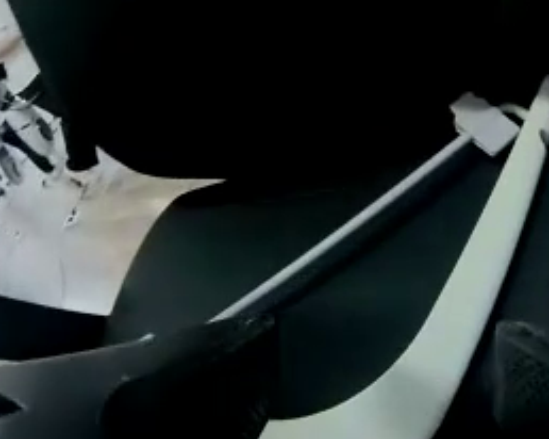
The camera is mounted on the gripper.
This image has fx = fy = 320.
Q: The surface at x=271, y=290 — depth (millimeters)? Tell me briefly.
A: Seen from the camera, the surface at x=271, y=290 lies at a depth of 210 mm.
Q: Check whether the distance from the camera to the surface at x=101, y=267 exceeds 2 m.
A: no
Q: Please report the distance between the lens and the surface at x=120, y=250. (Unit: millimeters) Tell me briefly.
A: The surface at x=120, y=250 has a depth from the camera of 1531 mm.
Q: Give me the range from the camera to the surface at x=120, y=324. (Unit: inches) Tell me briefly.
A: The surface at x=120, y=324 is at a depth of 13.1 in.
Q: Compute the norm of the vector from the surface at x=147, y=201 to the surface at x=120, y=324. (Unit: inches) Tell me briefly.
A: As the crow flies, the surface at x=147, y=201 to the surface at x=120, y=324 is 53.2 in.
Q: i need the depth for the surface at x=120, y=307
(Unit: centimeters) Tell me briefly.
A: The distance from the camera to the surface at x=120, y=307 is 34.8 cm.
